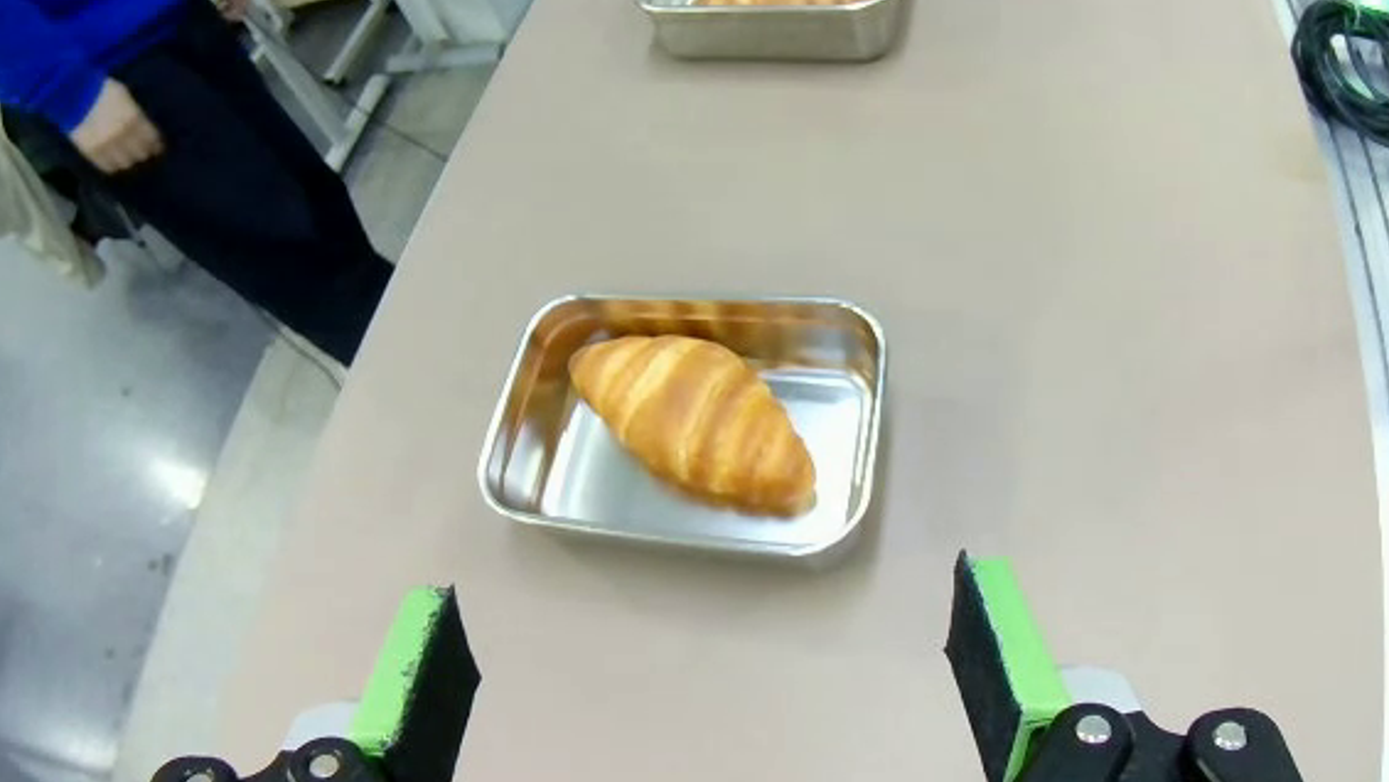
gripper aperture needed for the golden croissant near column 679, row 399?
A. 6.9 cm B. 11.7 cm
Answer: A
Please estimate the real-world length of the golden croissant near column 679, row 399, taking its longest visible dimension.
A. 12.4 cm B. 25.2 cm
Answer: A
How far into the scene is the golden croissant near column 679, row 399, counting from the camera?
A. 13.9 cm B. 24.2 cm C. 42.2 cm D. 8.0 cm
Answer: C
